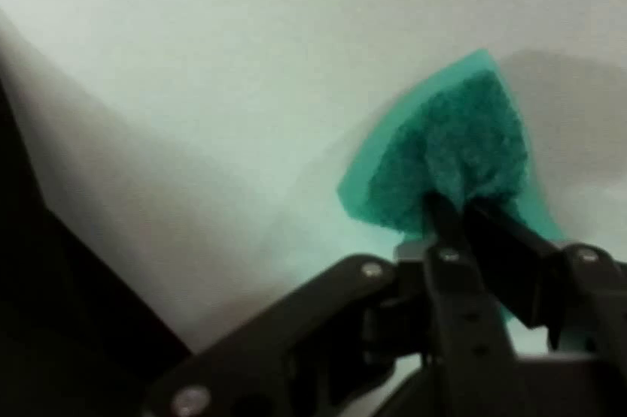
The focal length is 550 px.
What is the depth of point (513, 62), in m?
0.168
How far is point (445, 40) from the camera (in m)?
0.169
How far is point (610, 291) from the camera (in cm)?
10.5
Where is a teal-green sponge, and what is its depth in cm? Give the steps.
Position in the image: (476, 131)
Edge pixels: (343, 208), (528, 141)
Size in the image = √((528 - 343)² + (208 - 141)²) = 197 px
True size ≈ 6.1 cm
Depth = focal length · true size / size in the image = 550 · 6.1 / 197 = 17.0 cm
